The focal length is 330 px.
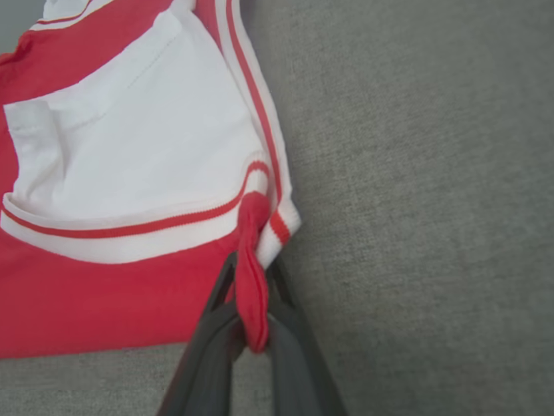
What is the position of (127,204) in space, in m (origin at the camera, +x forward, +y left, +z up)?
(0.135, 0.064, 0.002)

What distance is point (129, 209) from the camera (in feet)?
0.438

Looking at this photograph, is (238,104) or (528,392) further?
(238,104)

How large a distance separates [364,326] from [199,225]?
6.5 cm

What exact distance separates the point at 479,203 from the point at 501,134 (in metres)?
0.021

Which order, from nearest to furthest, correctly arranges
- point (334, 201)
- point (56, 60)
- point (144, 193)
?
point (334, 201)
point (144, 193)
point (56, 60)

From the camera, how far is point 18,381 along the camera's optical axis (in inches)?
5.74

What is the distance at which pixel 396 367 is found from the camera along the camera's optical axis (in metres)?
0.089

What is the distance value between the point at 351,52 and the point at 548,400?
0.388 feet

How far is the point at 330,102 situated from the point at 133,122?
0.092 m

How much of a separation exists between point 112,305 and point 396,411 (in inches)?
4.30

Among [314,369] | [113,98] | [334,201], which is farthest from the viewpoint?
[113,98]

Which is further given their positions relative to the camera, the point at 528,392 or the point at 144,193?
the point at 144,193

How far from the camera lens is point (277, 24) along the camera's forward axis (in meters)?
0.144

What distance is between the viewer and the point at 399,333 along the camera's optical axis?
92 millimetres

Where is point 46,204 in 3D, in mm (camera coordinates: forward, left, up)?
(154, 115, 2)

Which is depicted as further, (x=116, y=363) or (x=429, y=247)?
(x=116, y=363)

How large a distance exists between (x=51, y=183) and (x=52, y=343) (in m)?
0.079

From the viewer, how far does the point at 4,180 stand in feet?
0.611

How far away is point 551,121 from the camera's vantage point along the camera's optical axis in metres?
0.095

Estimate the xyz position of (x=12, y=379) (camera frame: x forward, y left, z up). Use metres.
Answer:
(0.148, 0.134, -0.087)

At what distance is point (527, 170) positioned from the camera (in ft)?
0.305

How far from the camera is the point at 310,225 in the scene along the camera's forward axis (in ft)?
0.361
